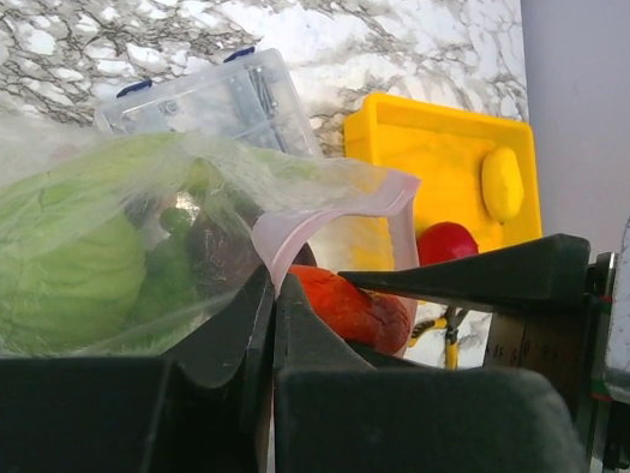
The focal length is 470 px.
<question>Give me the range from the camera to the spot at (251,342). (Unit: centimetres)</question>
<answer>8.7</answer>
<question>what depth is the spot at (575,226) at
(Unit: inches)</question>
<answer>33.8</answer>
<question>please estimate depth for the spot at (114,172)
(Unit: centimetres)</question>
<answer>24.1</answer>
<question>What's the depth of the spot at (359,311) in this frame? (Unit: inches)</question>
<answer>8.7</answer>
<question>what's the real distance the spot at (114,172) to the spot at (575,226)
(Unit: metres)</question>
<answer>0.842</answer>
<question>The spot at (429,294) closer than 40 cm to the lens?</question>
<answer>Yes.</answer>
